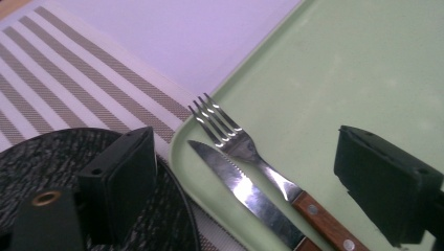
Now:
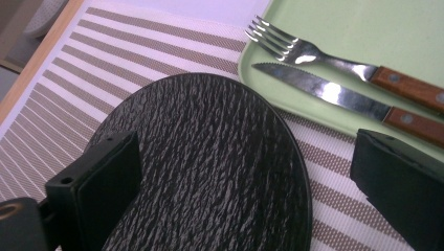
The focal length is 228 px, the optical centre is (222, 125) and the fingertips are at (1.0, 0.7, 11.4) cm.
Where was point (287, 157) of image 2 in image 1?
out of view
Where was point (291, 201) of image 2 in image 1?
out of view
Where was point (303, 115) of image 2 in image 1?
[219, 221]
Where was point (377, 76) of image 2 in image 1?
[298, 202]
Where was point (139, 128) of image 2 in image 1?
[38, 177]
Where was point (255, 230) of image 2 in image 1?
out of view
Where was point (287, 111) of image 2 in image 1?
[202, 209]
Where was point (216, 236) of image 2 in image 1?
out of view
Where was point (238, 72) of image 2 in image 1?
[171, 142]
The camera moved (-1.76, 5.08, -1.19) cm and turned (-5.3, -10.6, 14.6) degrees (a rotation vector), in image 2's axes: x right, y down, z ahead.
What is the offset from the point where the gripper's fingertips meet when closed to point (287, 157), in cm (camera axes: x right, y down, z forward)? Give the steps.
Same point in image 1: out of view, so can't triangulate
Depth by eye ≈ 14.8 cm
Right of the camera = (x − centre x) × depth ÷ focal length = (287 − 222) × 14.8 ÷ 228 = 4.2 cm
Down from the camera = (y − centre y) × depth ÷ focal length = (157 − 125) × 14.8 ÷ 228 = 2.1 cm
From the fingertips = (right, down, depth) − fingertips = (4.2, 2.1, 14.8) − (1.0, 0.7, 11.4) = (3.2, 1.4, 3.4) cm
Between the fingers? no
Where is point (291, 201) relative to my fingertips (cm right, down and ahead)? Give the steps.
Same point in image 1: out of view, so can't triangulate
Depth by eye ≈ 14.0 cm
Right of the camera = (x − centre x) × depth ÷ focal length = (291 − 222) × 14.0 ÷ 228 = 4.2 cm
Down from the camera = (y − centre y) × depth ÷ focal length = (201 − 125) × 14.0 ÷ 228 = 4.7 cm
From the fingertips = (right, down, depth) − fingertips = (4.2, 4.7, 14.0) − (1.0, 0.7, 11.4) = (3.2, 4.0, 2.6) cm
Between the fingers? no
